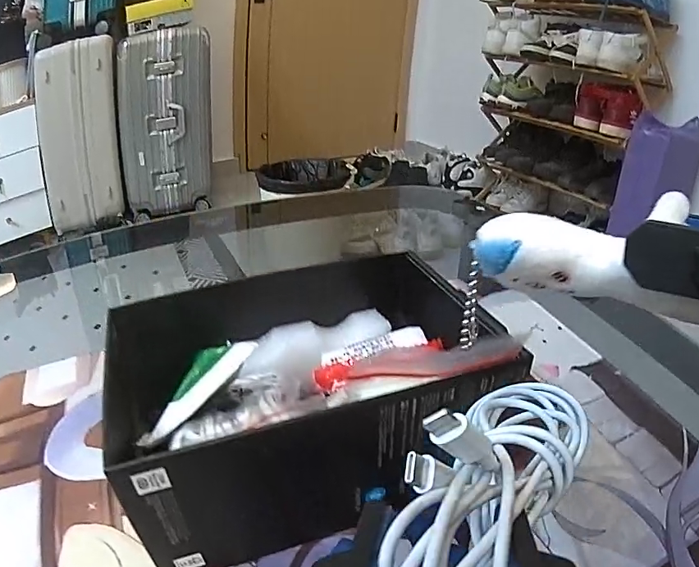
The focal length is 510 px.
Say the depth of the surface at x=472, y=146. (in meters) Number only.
2.32
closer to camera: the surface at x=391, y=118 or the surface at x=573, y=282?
surface at x=573, y=282
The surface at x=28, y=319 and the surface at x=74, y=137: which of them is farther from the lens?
surface at x=74, y=137
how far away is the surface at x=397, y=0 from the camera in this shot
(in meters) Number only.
2.36
